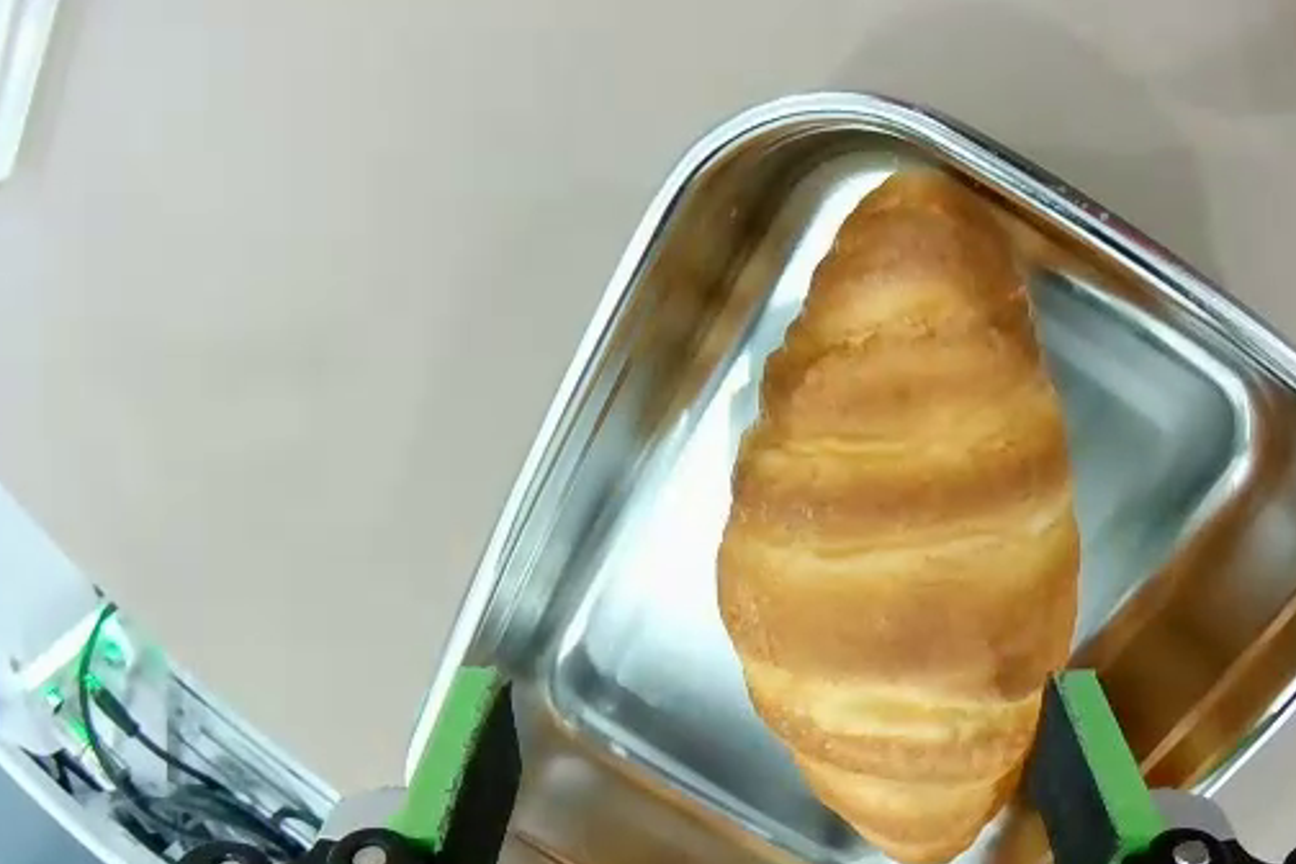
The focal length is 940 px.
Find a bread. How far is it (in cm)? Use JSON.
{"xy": [896, 564], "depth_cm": 14.9}
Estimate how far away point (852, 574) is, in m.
0.151
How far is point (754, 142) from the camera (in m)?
0.124
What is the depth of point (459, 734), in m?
0.115
